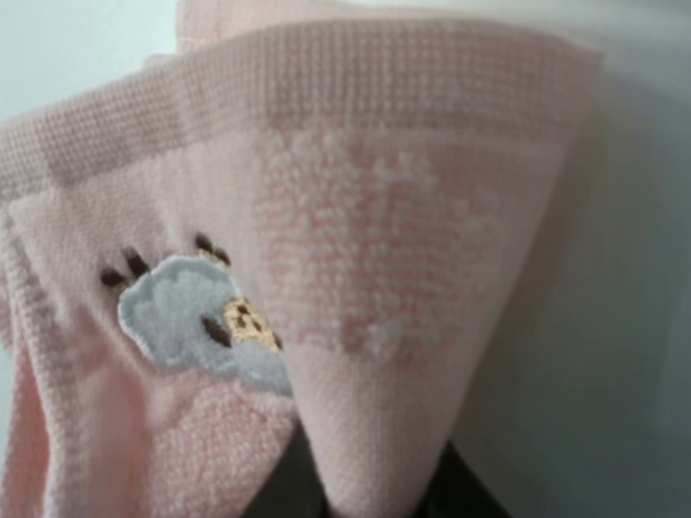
Seen from the camera, the spot at (502,390) lies at a depth of 12 cm.
From where the picture was taken, the spot at (647,367) is about 10 cm away.
From the viewpoint of this photo, the spot at (656,348) is 10 cm away.
The range from the camera to the spot at (541,12) is 11 cm.
Measured in 3D, the distance from the spot at (541,12) to the spot at (639,271) is 4 cm.
The distance between the camera and the spot at (639,271) comes out to 10 cm.
The camera is separated from the spot at (663,123) by 10 cm.
